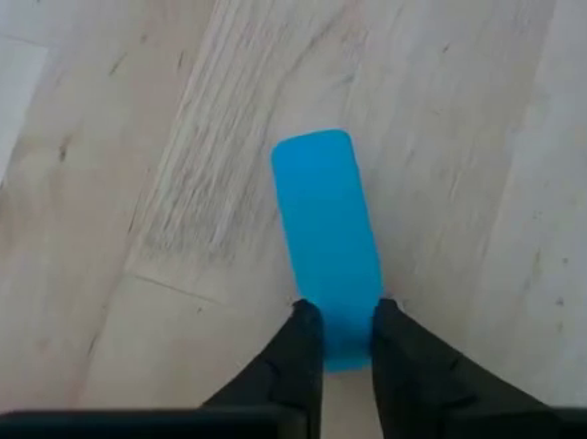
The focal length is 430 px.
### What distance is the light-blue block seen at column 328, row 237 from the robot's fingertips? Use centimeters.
2.5 cm

